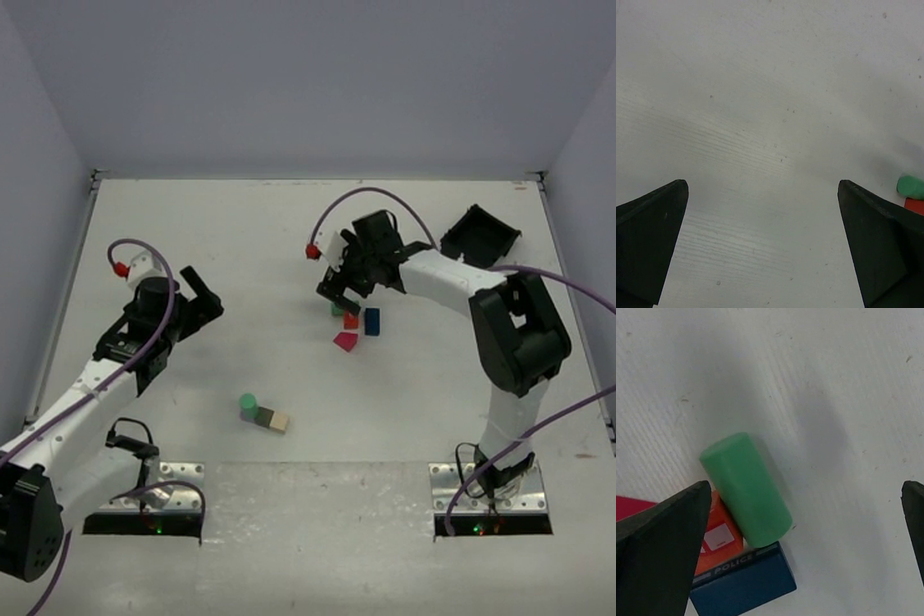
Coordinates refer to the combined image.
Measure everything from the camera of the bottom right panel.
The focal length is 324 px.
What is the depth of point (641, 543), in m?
0.085
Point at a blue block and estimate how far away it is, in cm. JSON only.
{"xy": [744, 584], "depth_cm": 19.2}
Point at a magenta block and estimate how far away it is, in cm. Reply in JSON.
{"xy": [621, 510], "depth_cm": 17.8}
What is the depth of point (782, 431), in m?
0.196
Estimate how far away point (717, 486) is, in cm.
16.9
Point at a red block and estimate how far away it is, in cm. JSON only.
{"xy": [716, 535], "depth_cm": 16.8}
